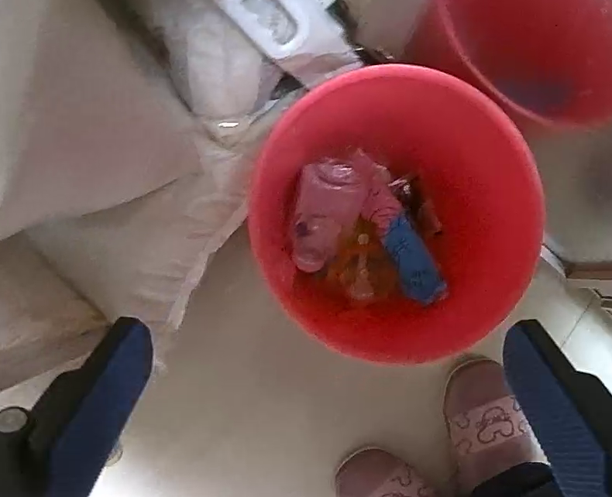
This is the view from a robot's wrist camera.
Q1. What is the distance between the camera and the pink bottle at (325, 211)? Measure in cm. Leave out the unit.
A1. 46.9

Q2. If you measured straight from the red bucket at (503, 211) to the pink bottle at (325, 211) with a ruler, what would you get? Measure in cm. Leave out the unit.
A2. 17.4

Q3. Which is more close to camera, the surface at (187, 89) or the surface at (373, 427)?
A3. surface at (187, 89)

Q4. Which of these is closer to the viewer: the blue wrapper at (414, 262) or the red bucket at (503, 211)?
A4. red bucket

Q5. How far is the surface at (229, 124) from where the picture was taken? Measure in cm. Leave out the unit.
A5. 40.0

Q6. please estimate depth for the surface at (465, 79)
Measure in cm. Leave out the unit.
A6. 32.9

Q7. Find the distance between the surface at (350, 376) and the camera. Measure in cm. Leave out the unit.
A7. 57.4

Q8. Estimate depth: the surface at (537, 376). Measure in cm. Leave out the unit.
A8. 9.2

